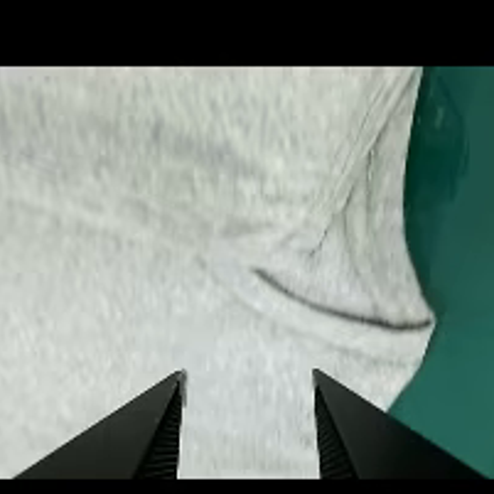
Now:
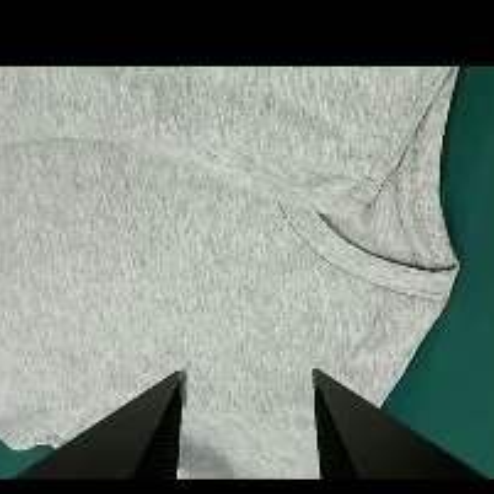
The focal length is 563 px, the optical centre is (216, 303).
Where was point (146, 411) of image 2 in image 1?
on the gripper
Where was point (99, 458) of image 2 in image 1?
on the gripper
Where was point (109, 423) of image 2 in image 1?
on the gripper
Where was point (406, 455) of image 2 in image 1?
on the gripper
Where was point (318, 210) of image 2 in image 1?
[248, 260]
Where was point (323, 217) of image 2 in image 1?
[256, 268]
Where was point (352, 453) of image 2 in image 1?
on the gripper
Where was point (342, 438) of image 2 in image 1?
on the gripper
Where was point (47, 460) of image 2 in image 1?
on the gripper
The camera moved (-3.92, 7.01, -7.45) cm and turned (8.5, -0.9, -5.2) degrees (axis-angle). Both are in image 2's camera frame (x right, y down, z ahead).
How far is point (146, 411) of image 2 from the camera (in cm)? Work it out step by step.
Same point in image 1: it moves with the camera, so can't triangulate
Depth by eye: about 13.5 cm
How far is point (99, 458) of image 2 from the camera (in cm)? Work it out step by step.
Same point in image 1: it moves with the camera, so can't triangulate
Depth by eye: about 11.0 cm
